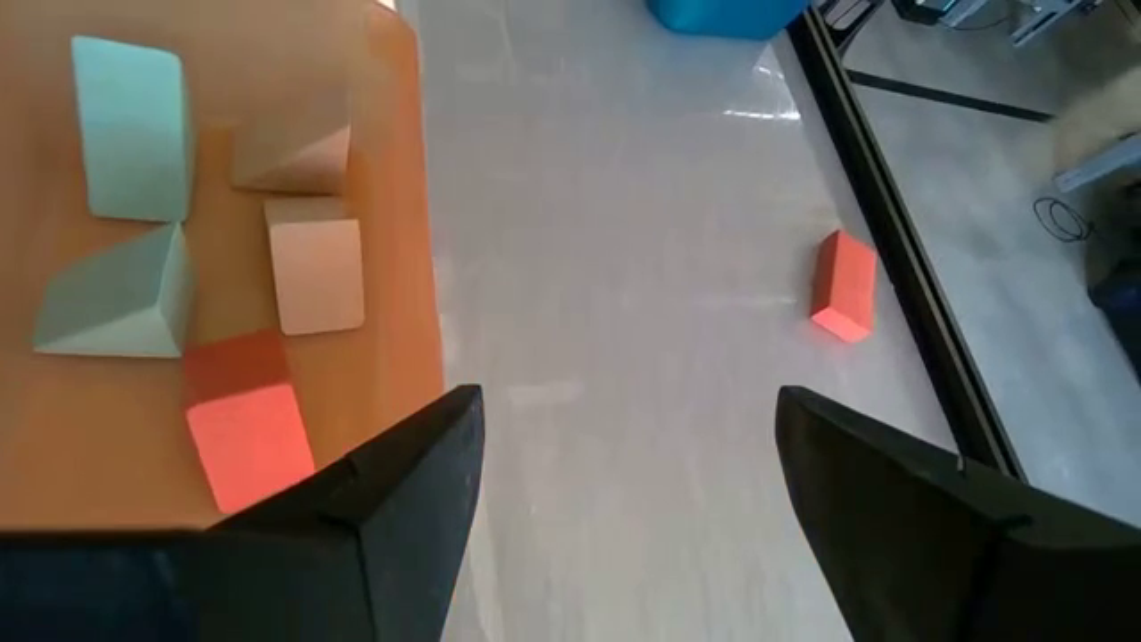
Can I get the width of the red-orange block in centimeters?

3.6

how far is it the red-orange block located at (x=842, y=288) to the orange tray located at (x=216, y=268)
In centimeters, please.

30.2

